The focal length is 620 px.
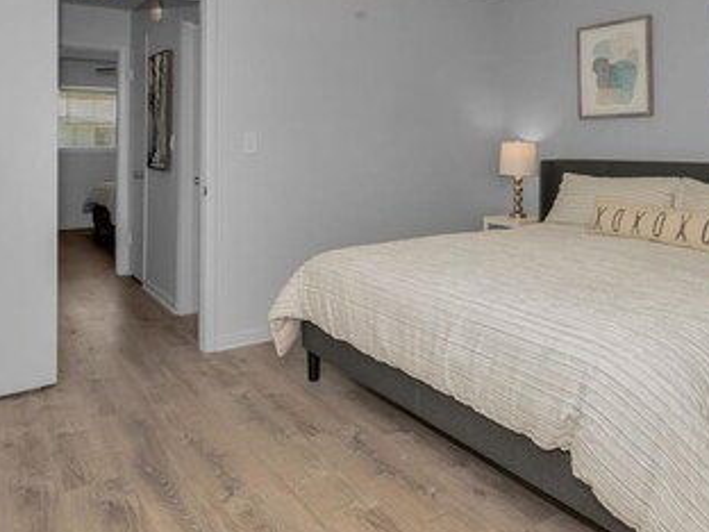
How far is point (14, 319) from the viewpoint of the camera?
313cm

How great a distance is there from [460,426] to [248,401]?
119 centimetres

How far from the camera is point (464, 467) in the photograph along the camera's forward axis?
247 centimetres

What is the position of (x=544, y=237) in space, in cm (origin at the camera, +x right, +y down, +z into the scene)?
(108, -18, 346)

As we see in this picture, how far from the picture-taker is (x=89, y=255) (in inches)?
283

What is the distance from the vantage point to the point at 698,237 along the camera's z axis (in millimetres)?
3036

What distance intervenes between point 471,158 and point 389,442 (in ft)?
9.08

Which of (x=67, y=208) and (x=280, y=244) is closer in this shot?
(x=280, y=244)

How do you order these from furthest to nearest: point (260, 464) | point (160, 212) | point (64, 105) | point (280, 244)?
point (64, 105) → point (160, 212) → point (280, 244) → point (260, 464)

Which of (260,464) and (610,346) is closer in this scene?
(610,346)

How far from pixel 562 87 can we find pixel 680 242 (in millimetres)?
1753

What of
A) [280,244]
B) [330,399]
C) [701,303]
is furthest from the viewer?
[280,244]

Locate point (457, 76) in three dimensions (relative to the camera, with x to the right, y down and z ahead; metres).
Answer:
(0.81, -1.50, 4.63)

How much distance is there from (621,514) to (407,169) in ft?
10.3

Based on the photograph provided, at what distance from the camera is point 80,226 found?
367 inches

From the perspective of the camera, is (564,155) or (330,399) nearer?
(330,399)

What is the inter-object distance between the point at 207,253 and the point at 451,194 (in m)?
1.96

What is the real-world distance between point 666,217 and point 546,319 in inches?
66.5

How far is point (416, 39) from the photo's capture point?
4347 millimetres

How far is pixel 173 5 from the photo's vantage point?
463cm

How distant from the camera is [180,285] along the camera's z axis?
15.4 ft

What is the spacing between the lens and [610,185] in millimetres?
3755

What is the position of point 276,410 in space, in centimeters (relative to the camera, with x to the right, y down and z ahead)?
(-36, 64, 301)
